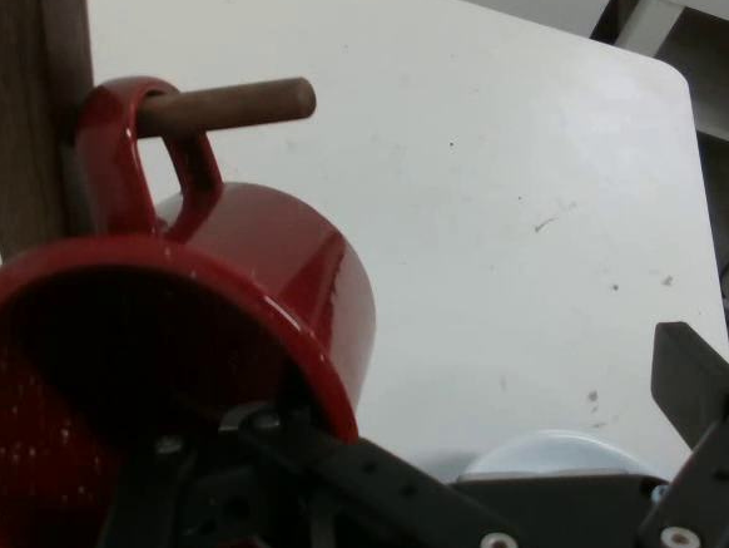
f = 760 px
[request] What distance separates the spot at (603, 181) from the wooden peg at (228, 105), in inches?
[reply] 20.1 in
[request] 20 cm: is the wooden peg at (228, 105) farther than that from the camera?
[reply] no
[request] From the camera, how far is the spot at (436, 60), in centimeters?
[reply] 66.6 cm
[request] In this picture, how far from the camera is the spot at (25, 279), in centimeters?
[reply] 15.1 cm
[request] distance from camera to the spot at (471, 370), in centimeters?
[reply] 48.3 cm
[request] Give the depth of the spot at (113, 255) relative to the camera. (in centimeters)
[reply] 14.7 cm
